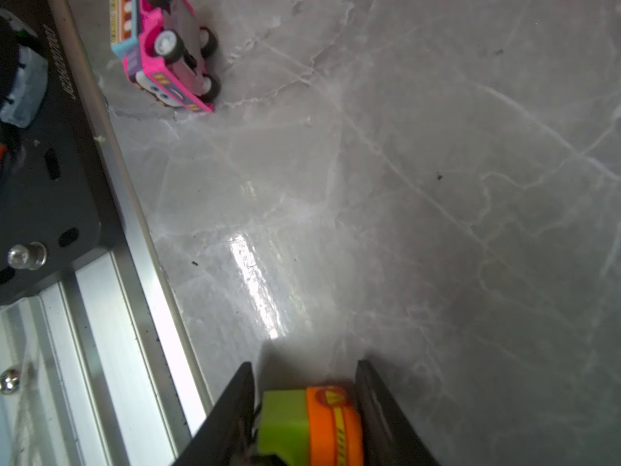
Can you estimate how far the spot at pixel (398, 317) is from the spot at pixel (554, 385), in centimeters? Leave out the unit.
5.4
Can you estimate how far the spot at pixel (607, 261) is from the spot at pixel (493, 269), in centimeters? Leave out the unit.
3.7
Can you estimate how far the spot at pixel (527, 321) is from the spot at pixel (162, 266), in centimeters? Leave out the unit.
14.5
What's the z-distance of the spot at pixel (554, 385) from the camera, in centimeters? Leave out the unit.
9.2
